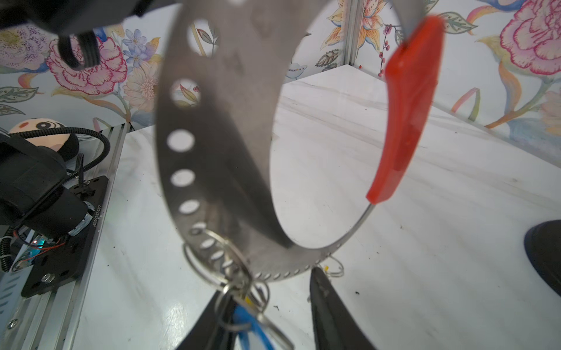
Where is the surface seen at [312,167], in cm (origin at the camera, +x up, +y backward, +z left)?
(-0.3, -36.6, -7.3)

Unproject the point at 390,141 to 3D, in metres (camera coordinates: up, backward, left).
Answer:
(0.009, -0.081, -0.048)

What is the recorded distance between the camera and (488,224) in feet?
0.853

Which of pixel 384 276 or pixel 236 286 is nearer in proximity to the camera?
pixel 236 286

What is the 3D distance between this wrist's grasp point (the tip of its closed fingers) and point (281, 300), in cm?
16.6

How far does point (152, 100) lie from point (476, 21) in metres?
0.767

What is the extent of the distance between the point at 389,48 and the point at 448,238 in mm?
515

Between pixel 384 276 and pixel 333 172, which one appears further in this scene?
pixel 333 172

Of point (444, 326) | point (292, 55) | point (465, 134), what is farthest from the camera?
point (465, 134)

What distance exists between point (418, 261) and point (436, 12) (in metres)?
0.503

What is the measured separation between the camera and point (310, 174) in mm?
354

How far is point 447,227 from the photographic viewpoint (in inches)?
10.38

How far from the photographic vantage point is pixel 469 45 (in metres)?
0.400

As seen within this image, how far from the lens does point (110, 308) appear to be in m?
0.245

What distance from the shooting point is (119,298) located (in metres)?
0.251

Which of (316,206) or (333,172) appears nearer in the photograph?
(316,206)

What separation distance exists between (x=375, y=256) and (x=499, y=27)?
45.6 centimetres

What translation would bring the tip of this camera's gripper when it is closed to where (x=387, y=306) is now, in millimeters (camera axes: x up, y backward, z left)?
(-94, -119, -126)

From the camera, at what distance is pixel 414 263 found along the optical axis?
0.239m

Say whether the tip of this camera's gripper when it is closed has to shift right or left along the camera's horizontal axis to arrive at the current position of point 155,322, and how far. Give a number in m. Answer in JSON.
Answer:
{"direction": "left", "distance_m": 0.136}

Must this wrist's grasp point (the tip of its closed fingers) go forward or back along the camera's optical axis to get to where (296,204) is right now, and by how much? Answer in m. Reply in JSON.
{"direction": "forward", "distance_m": 0.220}

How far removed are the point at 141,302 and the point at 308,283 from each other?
0.209 metres

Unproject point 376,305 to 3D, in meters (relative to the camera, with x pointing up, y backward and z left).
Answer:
(-0.145, -0.215, -0.113)

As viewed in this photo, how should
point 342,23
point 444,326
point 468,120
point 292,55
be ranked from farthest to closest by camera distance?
point 342,23 → point 468,120 → point 444,326 → point 292,55

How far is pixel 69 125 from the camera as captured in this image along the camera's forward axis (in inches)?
20.40

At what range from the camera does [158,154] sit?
61 mm

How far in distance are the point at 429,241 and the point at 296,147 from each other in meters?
0.252
